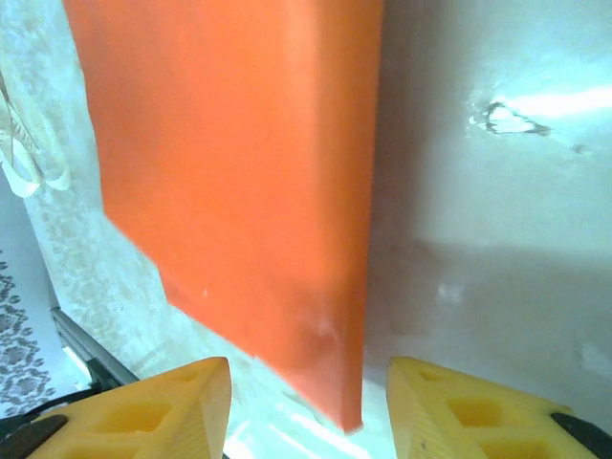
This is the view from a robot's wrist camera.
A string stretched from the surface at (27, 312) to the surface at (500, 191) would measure 75.4 centimeters.
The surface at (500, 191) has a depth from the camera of 8.3 centimeters.
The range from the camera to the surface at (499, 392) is 7.1 centimeters.
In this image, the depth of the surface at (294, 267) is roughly 10.0 centimeters.
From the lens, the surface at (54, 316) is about 63.0 centimeters away.
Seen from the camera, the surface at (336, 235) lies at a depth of 8.8 centimeters.
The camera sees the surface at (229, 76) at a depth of 9.6 centimeters.
